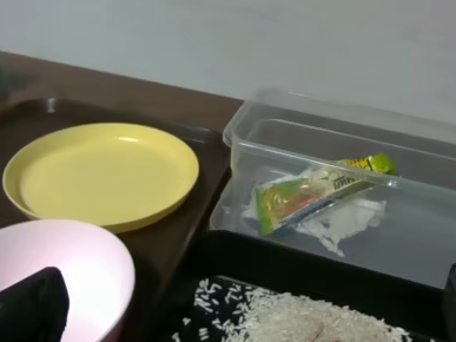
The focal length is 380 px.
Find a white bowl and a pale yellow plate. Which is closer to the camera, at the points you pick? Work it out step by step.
White bowl: pixel (71, 245), depth ~ 27.0 cm
Pale yellow plate: pixel (103, 173), depth ~ 40.2 cm
Depths: 27.0 < 40.2
Answer: white bowl
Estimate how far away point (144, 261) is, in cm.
30.7
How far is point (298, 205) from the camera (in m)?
0.34
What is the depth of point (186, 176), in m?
0.40
